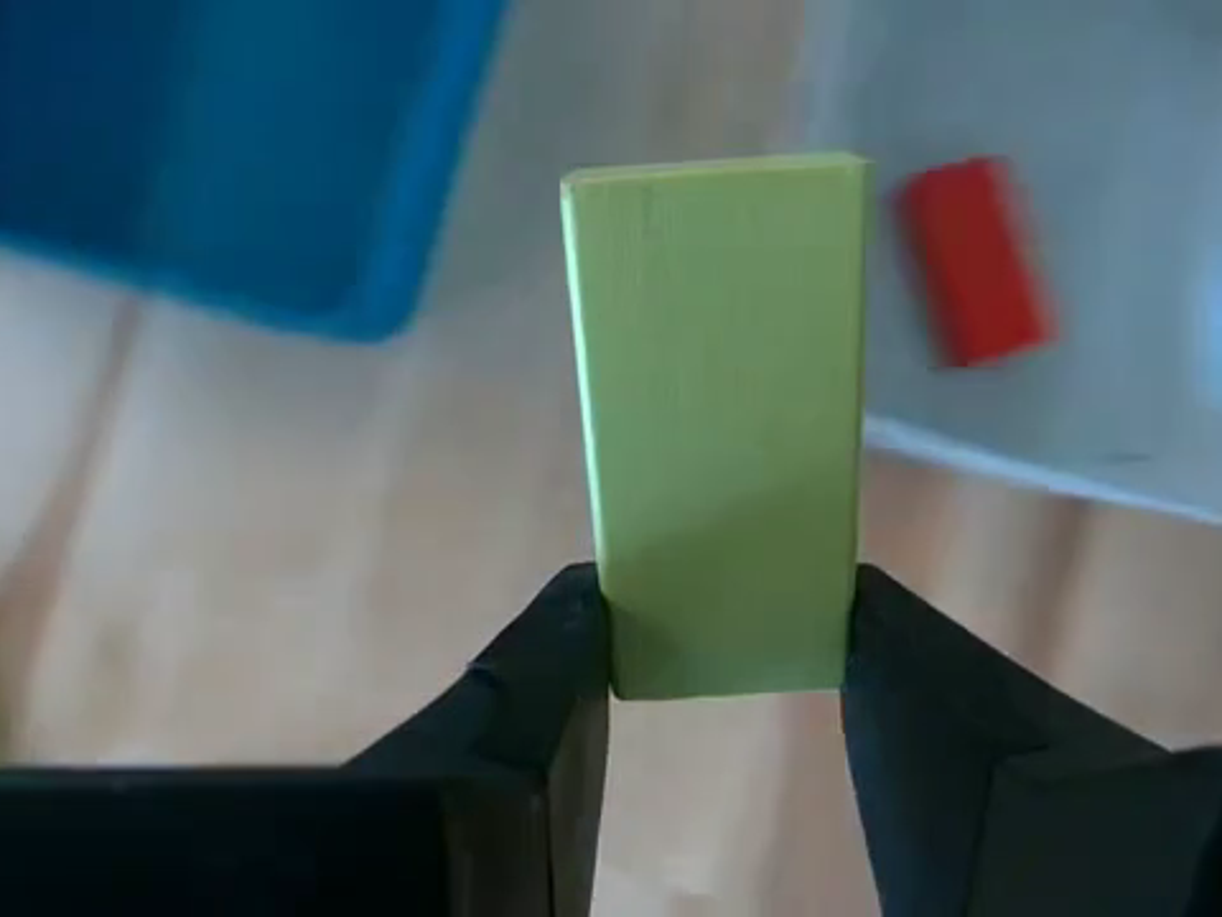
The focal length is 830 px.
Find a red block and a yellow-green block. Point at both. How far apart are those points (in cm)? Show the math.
Red block: pixel (955, 215), depth ≈ 25.1 cm
Yellow-green block: pixel (711, 243), depth ≈ 8.1 cm
Difference across the image ≈ 10.4 cm
Depth difference = 25.1 - 8.1 = 17.0 cm
Distance = √(difference across the image² + depth difference²) = √(10.4² + 17.0²) = 19.9 cm
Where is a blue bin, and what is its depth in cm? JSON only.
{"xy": [197, 143], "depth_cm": 25.9}
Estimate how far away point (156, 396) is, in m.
0.256
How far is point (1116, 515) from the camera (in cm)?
26.6
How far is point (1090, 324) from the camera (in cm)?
26.5
